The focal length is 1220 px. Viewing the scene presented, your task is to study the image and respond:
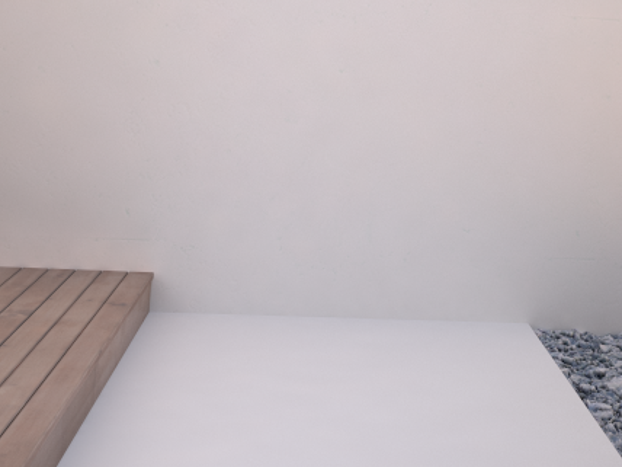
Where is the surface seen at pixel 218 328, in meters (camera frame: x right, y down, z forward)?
(-0.27, 0.31, 4.24)

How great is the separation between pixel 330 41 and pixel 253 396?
137 centimetres

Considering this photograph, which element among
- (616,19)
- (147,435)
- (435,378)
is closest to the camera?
(147,435)

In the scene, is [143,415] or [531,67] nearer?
[143,415]

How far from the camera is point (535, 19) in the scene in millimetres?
4260

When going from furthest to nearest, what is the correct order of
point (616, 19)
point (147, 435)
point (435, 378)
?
1. point (616, 19)
2. point (435, 378)
3. point (147, 435)

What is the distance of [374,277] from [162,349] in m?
0.83

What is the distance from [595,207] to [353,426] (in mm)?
1558

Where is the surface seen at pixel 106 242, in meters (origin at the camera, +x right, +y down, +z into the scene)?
(-0.65, 0.02, 4.40)

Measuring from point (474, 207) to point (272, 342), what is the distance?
864 millimetres

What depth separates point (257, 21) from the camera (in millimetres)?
4273

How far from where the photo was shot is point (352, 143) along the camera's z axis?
4.34 metres

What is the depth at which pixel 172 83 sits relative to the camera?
431 cm

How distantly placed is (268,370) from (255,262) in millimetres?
728

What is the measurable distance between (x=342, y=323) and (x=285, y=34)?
1.01 metres

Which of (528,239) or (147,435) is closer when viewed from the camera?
(147,435)

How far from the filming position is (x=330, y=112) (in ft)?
14.2

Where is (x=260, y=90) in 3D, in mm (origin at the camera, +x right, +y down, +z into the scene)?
(-161, -486, 4314)

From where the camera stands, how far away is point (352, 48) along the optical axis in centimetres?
429

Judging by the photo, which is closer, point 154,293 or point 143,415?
point 143,415

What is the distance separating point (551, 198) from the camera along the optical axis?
437cm

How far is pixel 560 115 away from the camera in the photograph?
4317 mm

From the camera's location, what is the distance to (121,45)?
14.1 ft
